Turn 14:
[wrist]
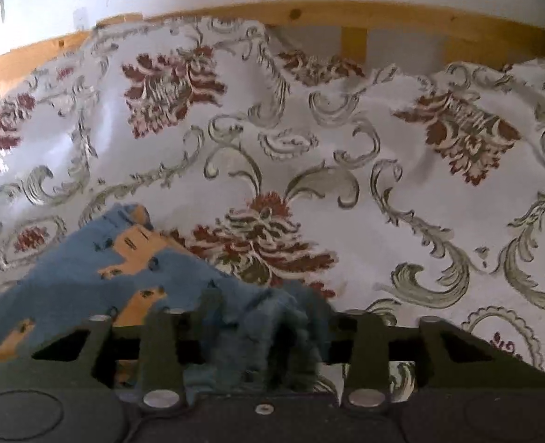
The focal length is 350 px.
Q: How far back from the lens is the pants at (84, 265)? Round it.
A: I'd say 22 cm.
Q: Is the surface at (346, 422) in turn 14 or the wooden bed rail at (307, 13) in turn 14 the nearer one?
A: The closer one is the surface at (346, 422) in turn 14.
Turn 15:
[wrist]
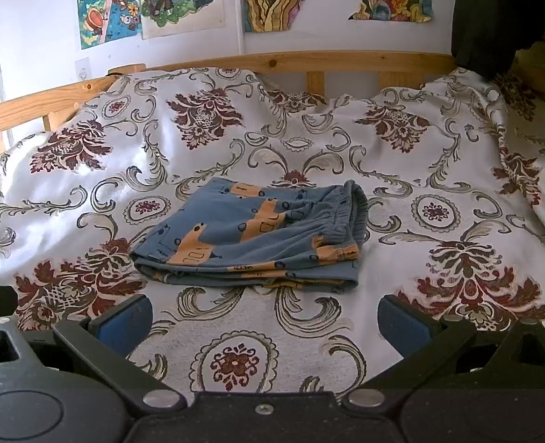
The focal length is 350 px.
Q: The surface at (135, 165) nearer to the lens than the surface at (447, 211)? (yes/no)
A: no
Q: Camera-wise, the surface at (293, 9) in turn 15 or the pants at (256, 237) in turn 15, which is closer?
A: The pants at (256, 237) in turn 15 is closest.
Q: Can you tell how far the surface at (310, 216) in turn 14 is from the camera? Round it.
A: 32 cm or so.
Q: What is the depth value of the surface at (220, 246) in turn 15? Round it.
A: It's about 36 cm away.
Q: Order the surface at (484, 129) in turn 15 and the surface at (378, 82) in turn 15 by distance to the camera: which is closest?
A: Pretty sure it's the surface at (484, 129) in turn 15.
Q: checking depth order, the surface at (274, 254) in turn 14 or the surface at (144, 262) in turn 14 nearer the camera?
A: The surface at (144, 262) in turn 14, I think.
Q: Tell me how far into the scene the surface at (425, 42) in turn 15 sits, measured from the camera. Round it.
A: The depth is 81 cm.
